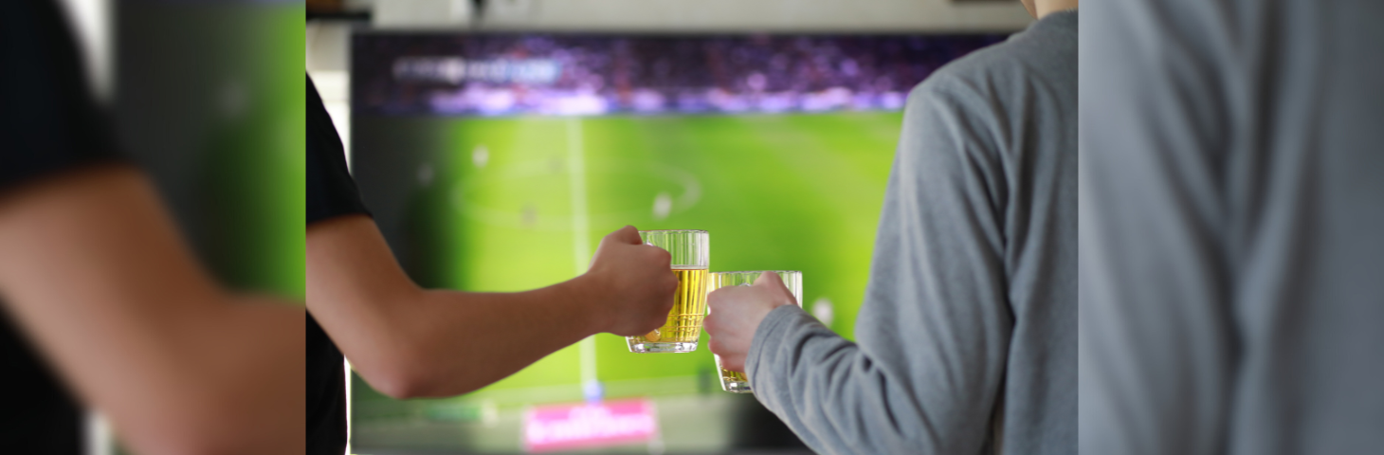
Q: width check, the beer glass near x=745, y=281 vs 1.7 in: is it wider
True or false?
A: true
